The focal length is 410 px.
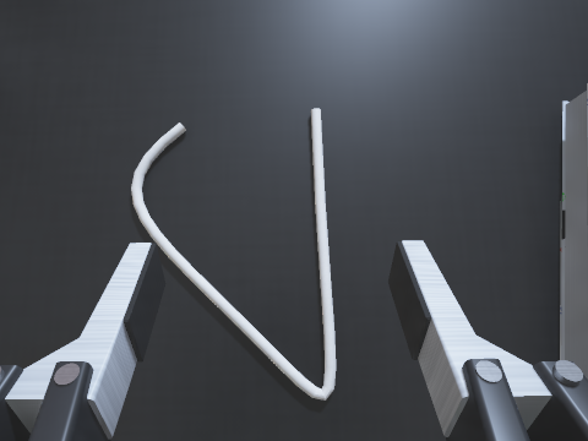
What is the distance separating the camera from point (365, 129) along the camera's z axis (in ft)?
0.699

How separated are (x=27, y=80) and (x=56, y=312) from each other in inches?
4.94

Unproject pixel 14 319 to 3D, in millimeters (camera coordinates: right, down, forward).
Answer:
(-134, 47, 188)

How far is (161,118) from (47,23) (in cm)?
8.7

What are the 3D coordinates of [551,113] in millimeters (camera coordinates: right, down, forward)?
(133, -56, 218)

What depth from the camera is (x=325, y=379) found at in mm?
185

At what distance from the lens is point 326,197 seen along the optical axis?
20.5 cm

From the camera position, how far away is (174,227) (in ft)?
0.654

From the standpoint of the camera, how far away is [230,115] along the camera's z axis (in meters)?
0.212

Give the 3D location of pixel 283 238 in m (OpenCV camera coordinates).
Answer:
(-0.005, 0.009, 0.200)

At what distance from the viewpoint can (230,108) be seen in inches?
8.37

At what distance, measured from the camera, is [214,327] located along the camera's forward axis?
19.1 cm

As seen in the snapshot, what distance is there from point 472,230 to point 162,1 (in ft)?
0.676

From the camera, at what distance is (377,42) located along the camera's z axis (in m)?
0.223

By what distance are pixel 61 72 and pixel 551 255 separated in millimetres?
268

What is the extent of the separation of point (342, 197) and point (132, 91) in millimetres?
124

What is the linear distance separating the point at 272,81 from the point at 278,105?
0.047 feet

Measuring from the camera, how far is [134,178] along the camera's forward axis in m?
0.199
